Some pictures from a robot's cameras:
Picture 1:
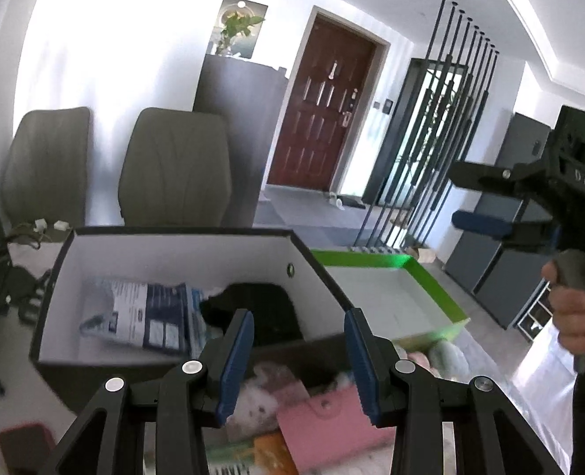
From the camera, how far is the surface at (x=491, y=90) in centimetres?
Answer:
172.3
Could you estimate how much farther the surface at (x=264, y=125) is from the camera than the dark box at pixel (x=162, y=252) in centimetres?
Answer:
79.2
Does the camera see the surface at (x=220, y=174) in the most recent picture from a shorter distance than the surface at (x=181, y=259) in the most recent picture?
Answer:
No
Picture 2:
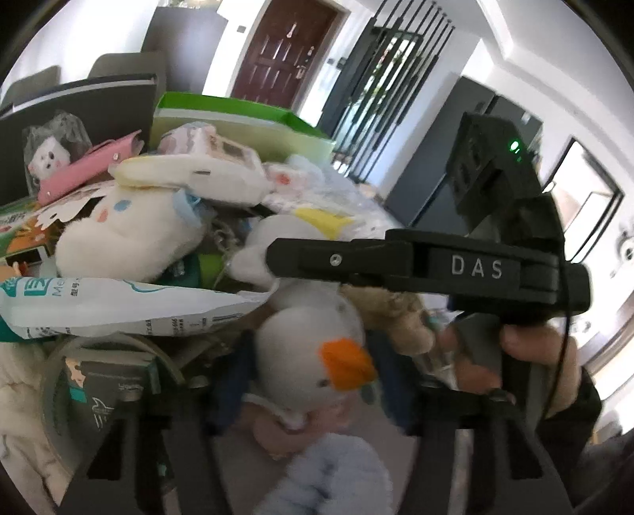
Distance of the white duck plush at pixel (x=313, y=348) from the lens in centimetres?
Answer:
9.6
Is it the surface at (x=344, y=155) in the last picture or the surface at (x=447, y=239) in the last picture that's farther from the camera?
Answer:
surface at (x=344, y=155) in the last picture
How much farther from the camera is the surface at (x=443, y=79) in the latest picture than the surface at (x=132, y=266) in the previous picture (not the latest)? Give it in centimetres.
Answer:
124.4
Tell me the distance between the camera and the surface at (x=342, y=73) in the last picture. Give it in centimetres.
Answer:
232.6
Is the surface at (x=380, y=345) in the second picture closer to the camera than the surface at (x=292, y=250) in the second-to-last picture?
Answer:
Yes
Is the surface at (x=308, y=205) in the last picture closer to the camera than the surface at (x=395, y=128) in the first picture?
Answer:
Yes
